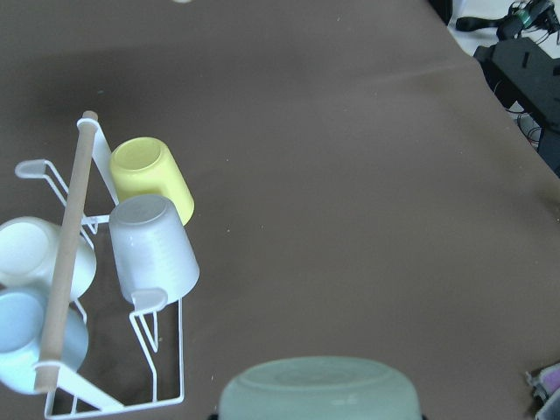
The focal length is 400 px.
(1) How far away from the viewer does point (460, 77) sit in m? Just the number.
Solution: 0.731
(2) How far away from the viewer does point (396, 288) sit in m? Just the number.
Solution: 0.495
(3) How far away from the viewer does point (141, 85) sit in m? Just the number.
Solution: 0.680
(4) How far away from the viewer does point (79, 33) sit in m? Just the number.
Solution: 0.751
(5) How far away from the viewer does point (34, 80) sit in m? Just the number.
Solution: 0.674
